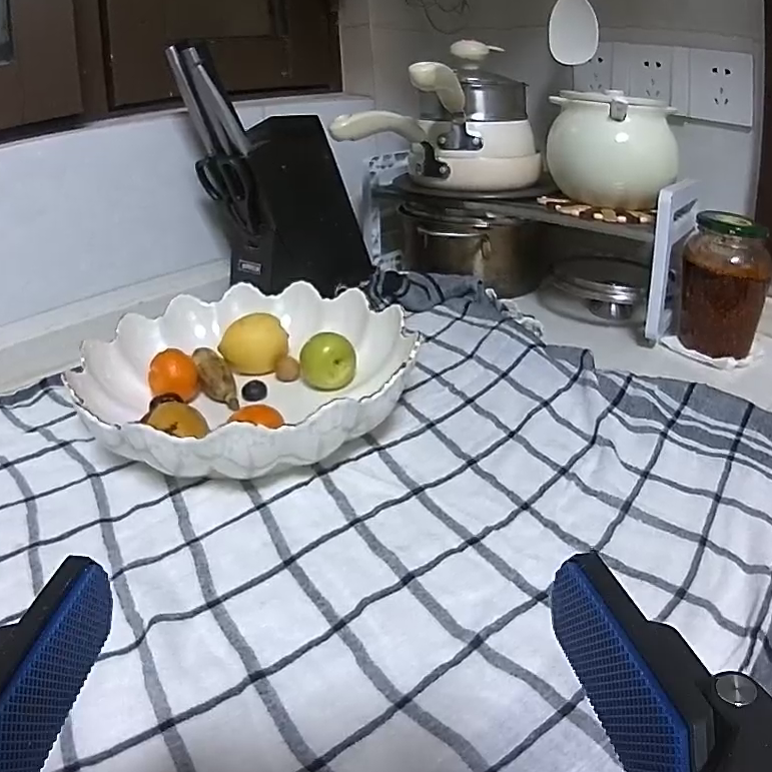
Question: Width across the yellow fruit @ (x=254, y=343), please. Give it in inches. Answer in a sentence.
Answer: The width across the yellow fruit @ (x=254, y=343) works out to 2.4 in.

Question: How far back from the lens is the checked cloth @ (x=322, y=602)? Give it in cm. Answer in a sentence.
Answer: Relative to the camera, the checked cloth @ (x=322, y=602) sits at a depth of 33.2 cm.

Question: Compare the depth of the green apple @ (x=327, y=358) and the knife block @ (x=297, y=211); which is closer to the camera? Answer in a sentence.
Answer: Between the green apple @ (x=327, y=358) and the knife block @ (x=297, y=211), the lens is nearest to the green apple.

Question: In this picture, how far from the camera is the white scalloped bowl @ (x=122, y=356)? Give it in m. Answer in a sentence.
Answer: The z-distance from the camera to the white scalloped bowl @ (x=122, y=356) is 0.544 m.

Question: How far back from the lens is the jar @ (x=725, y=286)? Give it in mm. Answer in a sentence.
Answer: The estimated depth of the jar @ (x=725, y=286) from the camera is 528 mm.

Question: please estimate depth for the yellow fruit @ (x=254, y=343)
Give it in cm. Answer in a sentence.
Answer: Looking through the camera, the yellow fruit @ (x=254, y=343) is about 55.3 cm away.

